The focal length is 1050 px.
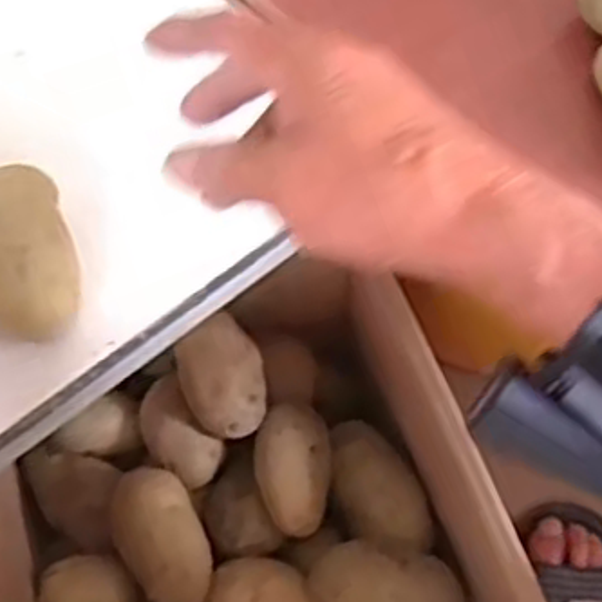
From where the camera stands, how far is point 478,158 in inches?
13.58

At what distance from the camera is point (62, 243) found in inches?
19.12

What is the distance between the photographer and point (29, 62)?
1.866 feet

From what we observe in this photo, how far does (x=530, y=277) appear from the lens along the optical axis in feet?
1.069

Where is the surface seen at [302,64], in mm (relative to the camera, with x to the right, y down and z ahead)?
(1, -84, 368)

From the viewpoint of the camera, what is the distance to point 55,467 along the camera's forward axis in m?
0.739

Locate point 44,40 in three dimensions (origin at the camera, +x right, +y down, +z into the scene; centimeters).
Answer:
(-13.7, -14.1, 57.4)

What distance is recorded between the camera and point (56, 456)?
29.16 inches

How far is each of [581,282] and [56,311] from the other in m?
0.252

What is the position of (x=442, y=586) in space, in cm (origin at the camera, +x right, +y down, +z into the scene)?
(9.1, 17.9, 68.0)

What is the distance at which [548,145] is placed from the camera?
536mm

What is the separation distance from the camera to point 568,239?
31.9 centimetres

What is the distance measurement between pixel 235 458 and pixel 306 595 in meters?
0.103

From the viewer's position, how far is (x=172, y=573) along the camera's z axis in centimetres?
69.5
